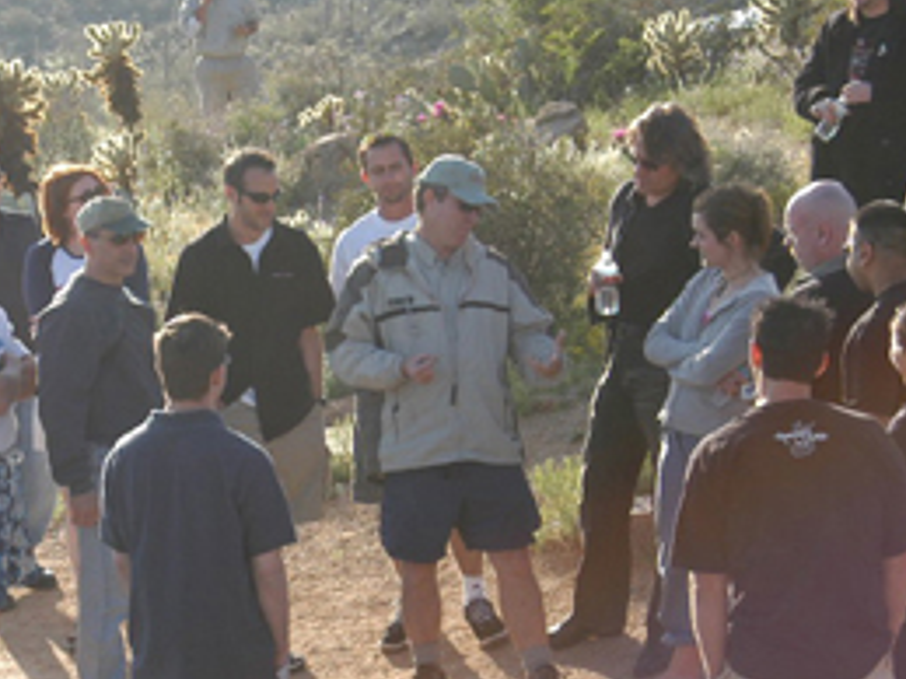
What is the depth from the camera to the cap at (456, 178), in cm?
1165.0
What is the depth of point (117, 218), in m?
12.185
